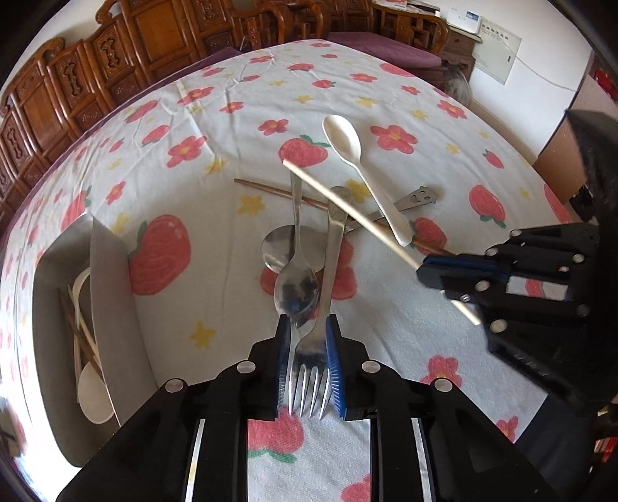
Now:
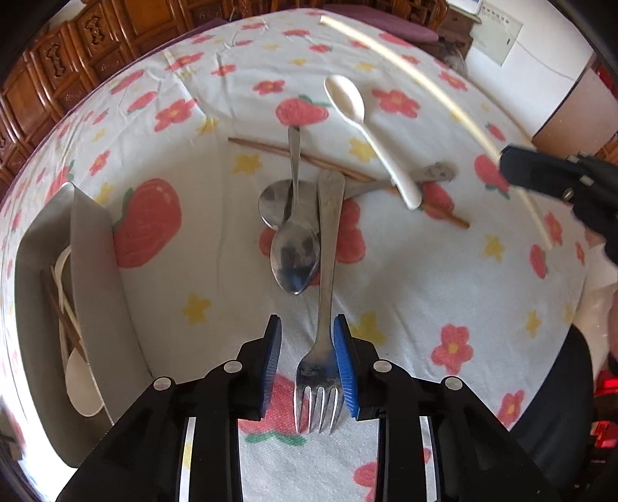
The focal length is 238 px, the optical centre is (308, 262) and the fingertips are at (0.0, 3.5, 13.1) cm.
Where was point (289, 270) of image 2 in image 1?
[289, 304]
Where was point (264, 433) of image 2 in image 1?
[258, 450]
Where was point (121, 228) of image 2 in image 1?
[136, 258]
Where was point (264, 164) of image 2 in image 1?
[267, 206]
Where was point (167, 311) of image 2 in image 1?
[176, 336]
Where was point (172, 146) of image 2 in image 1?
[183, 183]
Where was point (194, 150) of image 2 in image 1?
[203, 188]
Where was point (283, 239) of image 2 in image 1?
[285, 277]
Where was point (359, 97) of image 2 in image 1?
[356, 137]
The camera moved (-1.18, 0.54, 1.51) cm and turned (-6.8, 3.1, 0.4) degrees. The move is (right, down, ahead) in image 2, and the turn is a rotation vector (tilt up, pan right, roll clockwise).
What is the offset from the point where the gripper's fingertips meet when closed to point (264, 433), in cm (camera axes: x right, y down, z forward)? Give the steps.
Same point in image 1: (258, 450)
Lens distortion: too large to triangulate
Depth by eye ≈ 11.5 cm
Right of the camera ≈ -2.7 cm
Down from the camera ≈ 10.3 cm
Offset = (right, down, depth) - fingertips = (-2.7, 10.3, 11.5) - (0.0, 3.5, 13.1) = (-2.7, 6.8, -1.6) cm
Between the fingers? no
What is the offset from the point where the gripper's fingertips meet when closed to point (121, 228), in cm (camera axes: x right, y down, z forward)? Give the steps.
Same point in image 1: (136, 258)
Lens distortion: too large to triangulate
Depth by eye ≈ 15.3 cm
Right of the camera ≈ -15.8 cm
Down from the camera ≈ -2.9 cm
Offset = (right, down, depth) - fingertips = (-15.8, -2.9, 15.3) - (0.0, 3.5, 13.1) = (-15.8, -6.4, 2.2) cm
Between the fingers? no
